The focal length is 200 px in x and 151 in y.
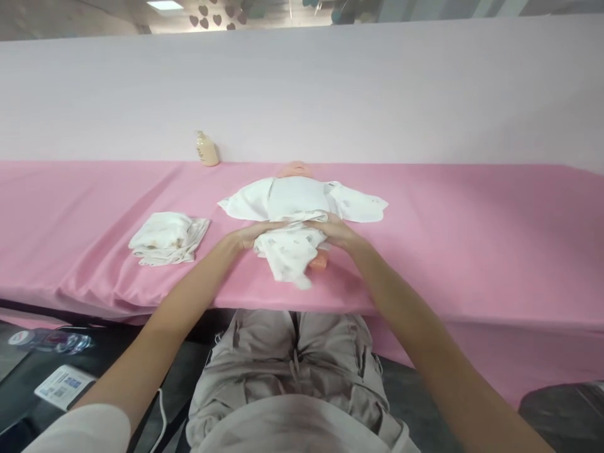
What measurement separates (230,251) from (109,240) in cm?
33.5

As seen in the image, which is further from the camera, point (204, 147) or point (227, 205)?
point (204, 147)

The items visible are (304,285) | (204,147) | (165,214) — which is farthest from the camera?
(204,147)

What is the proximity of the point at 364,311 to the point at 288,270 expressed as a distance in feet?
0.53

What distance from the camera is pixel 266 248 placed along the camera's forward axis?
346 mm

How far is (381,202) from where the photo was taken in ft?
1.94

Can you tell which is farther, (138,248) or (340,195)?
(340,195)

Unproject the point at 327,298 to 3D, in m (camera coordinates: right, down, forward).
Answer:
(0.043, 0.165, 0.349)

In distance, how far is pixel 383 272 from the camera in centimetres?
33.6

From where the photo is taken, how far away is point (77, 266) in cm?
34.8

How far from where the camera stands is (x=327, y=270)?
390 millimetres

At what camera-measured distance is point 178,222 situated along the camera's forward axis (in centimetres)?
41.3

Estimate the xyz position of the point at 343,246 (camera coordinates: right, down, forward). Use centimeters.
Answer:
(7.5, 5.0, 38.2)

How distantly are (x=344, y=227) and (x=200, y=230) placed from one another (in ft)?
1.09

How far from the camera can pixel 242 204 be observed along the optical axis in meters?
0.54

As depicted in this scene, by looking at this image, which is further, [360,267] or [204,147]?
[204,147]

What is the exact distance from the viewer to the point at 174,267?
0.37m

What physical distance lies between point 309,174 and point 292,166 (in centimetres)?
6.2

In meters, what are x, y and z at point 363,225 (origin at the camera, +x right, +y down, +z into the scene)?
(0.155, -0.002, 0.531)

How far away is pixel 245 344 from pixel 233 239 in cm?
32.0

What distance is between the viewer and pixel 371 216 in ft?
1.79

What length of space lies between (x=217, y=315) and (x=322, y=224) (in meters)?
0.84

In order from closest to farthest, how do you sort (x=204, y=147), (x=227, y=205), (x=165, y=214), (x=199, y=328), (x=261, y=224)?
(x=261, y=224) → (x=165, y=214) → (x=227, y=205) → (x=204, y=147) → (x=199, y=328)
